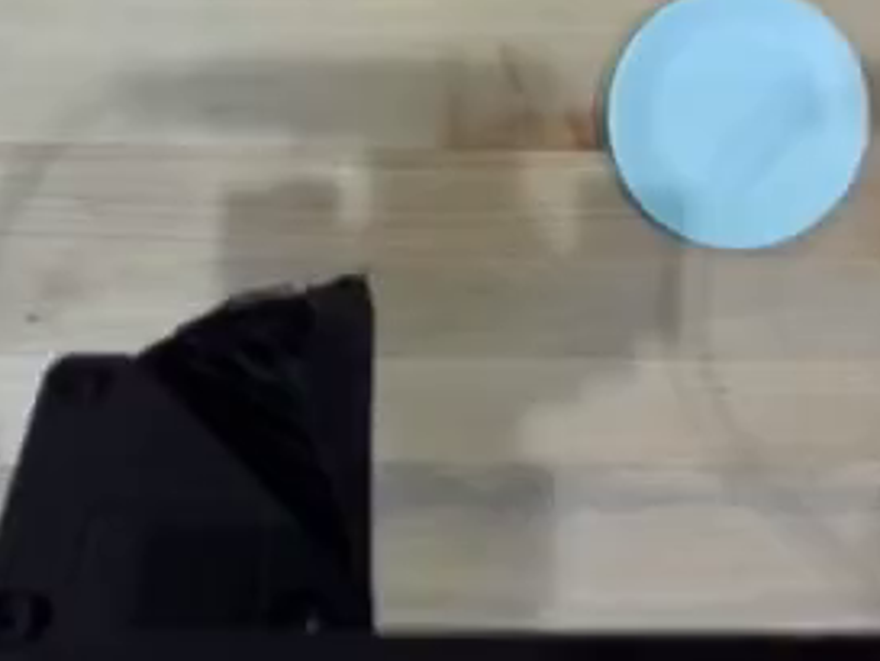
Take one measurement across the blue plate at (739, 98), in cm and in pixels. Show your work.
Real span ≈ 11.5 cm
Opposite edges: (607, 116), (868, 116)
Span in pixels = 868 - 607 = 261 px
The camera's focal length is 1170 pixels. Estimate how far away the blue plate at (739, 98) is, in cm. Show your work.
Depth = focal length * real span / span in pixels = 1170 * 11.5 / 261 = 51.6 cm
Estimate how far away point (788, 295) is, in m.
0.520
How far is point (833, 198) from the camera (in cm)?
51.1
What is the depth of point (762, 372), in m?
0.521
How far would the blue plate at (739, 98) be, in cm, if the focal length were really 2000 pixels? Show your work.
Depth = focal length * real span / span in pixels = 2000 * 11.5 / 261 = 88.1 cm
